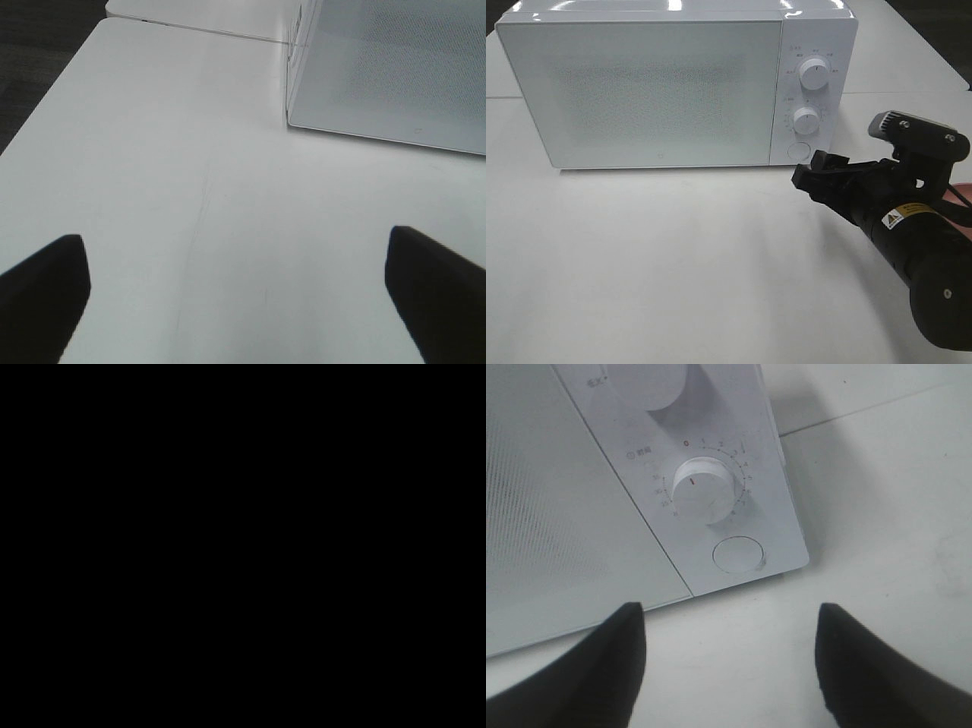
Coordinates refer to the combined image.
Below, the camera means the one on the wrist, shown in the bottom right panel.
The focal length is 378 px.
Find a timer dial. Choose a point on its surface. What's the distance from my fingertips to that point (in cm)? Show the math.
Where the fingertips would meet: pixel (729, 629), depth ≈ 12.0 cm
Timer dial: pixel (705, 490), depth ≈ 21.4 cm
Forward = object depth − fingertip depth = 21.4 − 12.0 = 9.4 cm
Right of the fingertips ≈ -1.4 cm
Down from the fingertips ≈ -5.5 cm
Distance = √(forward² + right² + down²) = √(9.4² + (-1.4)² + (-5.5)²) = 11.0 cm
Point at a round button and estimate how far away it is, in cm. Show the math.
Location: (738, 554)
Edges: (712, 557), (764, 551)
Apparent size = √((764 − 712)² + (557 − 551)²) = 52 px
True size ≈ 3.7 cm
Distance from the camera = focal length × true size ÷ apparent size = 378 × 3.7 ÷ 52 = 26.9 cm
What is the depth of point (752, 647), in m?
0.262
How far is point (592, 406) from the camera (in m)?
0.201
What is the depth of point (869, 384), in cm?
52.4
